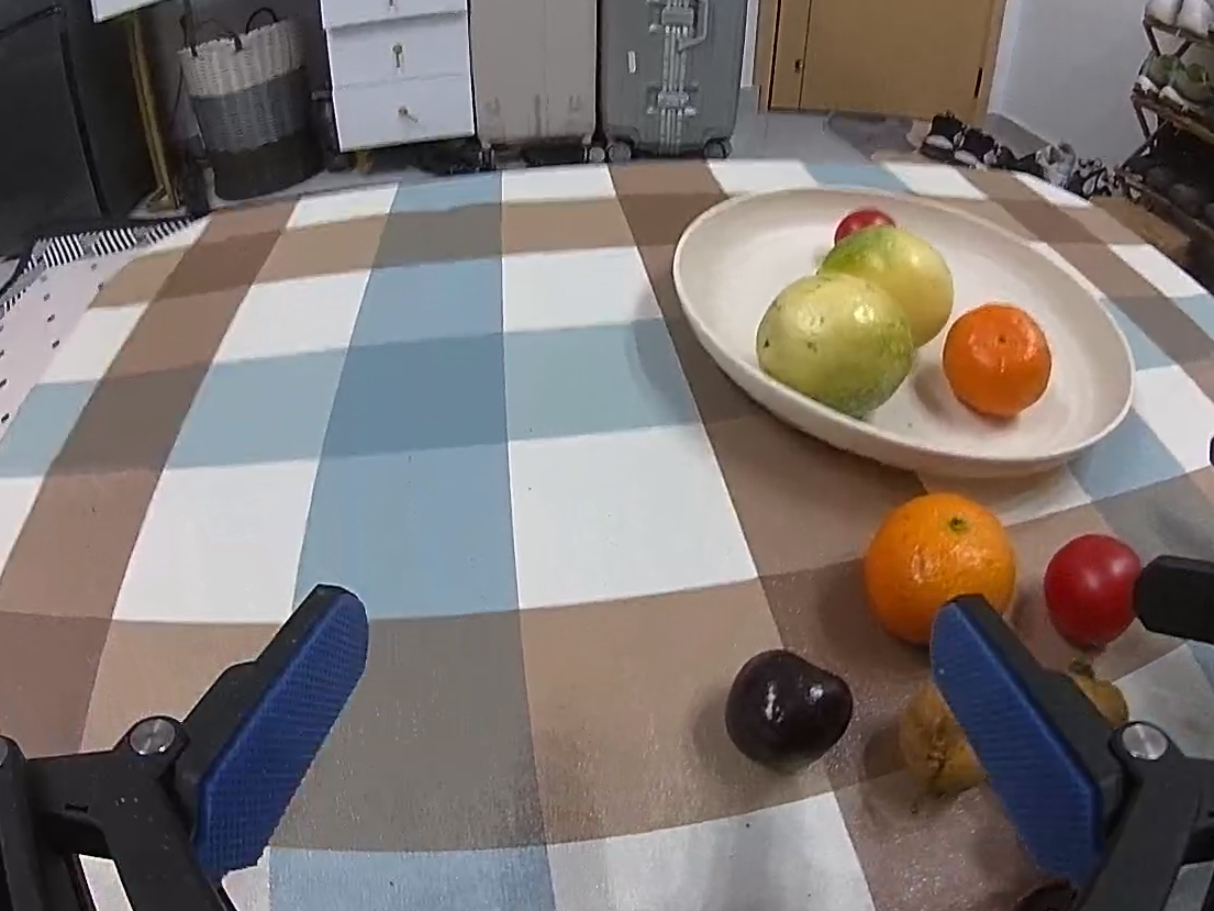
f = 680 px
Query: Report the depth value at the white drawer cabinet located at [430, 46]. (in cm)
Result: Around 135.5 centimetres
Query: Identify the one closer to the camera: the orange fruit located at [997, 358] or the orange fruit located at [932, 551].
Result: The orange fruit located at [932, 551]
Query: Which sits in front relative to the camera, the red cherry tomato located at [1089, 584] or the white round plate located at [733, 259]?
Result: The red cherry tomato
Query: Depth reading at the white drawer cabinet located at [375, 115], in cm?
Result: Around 143.6 centimetres
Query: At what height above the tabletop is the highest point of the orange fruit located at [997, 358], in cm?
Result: Around 3.8 centimetres
